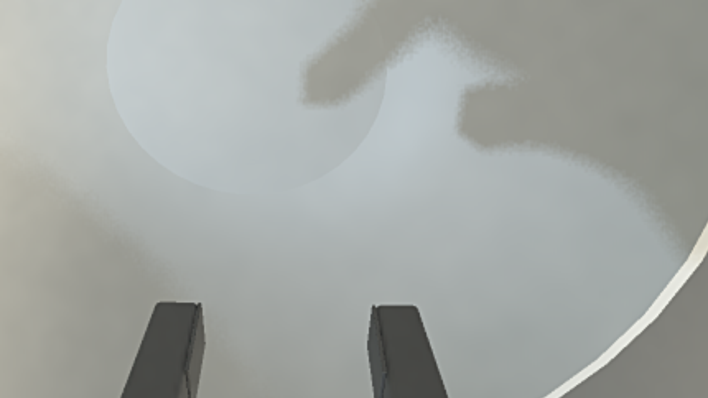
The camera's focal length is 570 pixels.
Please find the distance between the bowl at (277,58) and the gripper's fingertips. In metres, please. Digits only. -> 0.07
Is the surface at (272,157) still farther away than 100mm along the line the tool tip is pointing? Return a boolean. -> false
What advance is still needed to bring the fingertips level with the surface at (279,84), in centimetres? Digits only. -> 6
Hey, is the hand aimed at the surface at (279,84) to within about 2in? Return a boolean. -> true
